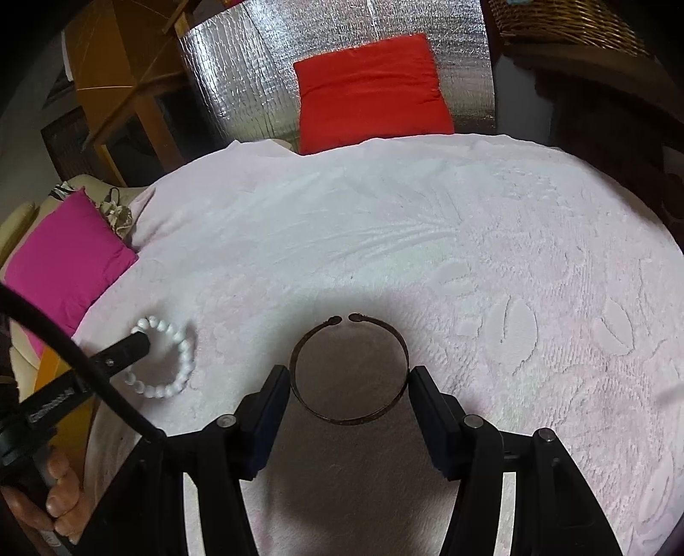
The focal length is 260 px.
Operator: Who is nearer to the camera, the spot at pixel [193, 126] or the pale pink blanket at [428, 222]?
Robot: The pale pink blanket at [428, 222] is nearer the lens.
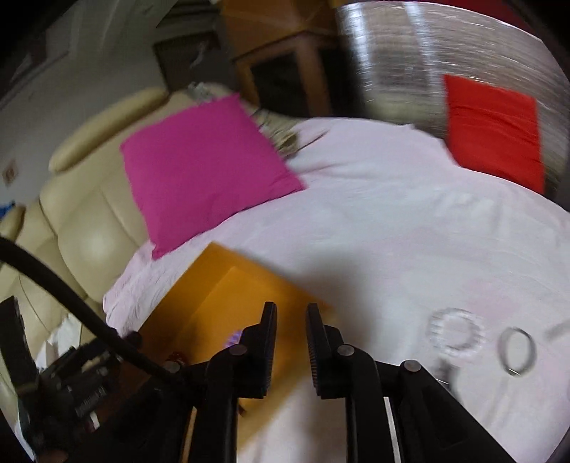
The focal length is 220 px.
Operator: Who is nearer to the camera, the spot at pixel [144, 196] or the spot at pixel [439, 238]?
Robot: The spot at pixel [439, 238] is nearer the lens.
